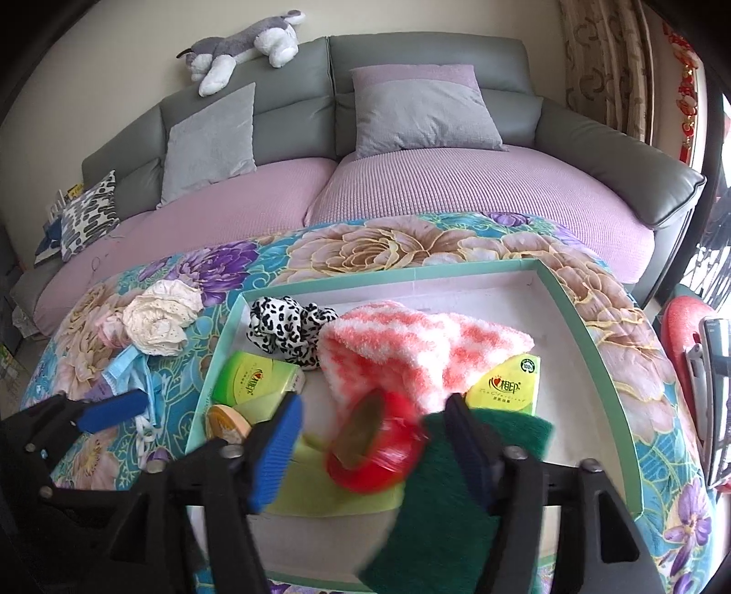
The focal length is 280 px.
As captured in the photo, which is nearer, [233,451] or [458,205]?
[233,451]

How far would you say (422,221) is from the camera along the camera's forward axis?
0.365 m

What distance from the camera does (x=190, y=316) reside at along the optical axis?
0.264 metres

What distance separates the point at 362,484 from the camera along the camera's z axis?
122mm

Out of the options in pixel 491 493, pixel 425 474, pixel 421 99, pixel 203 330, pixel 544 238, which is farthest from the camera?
pixel 421 99

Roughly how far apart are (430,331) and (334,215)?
0.368 m

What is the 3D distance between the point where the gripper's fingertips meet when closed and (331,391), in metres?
0.062

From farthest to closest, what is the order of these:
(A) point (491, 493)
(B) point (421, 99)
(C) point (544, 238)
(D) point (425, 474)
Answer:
(B) point (421, 99), (C) point (544, 238), (D) point (425, 474), (A) point (491, 493)

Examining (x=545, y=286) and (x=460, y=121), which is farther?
(x=460, y=121)

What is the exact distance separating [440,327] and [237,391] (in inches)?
5.88

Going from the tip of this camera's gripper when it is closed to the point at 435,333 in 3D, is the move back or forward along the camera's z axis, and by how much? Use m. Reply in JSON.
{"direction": "forward", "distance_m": 0.032}

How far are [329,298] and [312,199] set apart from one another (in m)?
0.419

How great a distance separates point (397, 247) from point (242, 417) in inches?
9.81

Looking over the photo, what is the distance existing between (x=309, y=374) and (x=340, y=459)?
0.092 metres

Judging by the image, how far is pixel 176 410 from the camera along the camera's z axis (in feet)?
0.680

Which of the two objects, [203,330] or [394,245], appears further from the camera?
[394,245]

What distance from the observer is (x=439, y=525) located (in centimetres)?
9.9

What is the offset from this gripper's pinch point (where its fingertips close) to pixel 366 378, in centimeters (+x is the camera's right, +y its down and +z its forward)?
(-0.4, 0.0, 5.2)

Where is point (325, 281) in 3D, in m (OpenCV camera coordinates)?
(-0.041, -0.037, 0.248)

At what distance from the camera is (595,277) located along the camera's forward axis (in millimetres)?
239

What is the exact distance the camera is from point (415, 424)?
0.131 meters

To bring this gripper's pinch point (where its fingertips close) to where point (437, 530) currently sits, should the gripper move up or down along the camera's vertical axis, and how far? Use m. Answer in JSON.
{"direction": "down", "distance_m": 0.057}

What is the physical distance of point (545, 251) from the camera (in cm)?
28.0

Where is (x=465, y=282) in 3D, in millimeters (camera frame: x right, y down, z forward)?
(86, -36, 243)

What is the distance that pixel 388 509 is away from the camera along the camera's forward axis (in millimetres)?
139

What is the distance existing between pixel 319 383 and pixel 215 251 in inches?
13.00

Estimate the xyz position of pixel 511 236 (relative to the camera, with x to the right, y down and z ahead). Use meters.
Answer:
(0.177, -0.109, 0.312)
